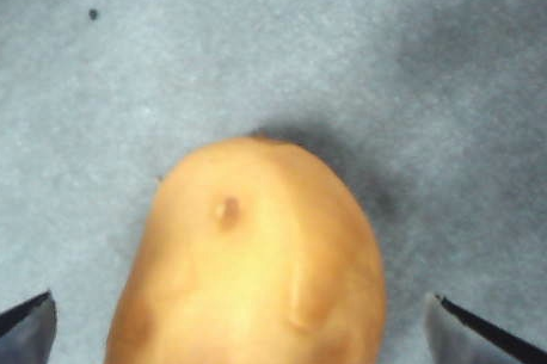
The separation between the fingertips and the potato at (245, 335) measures 2.9 cm.
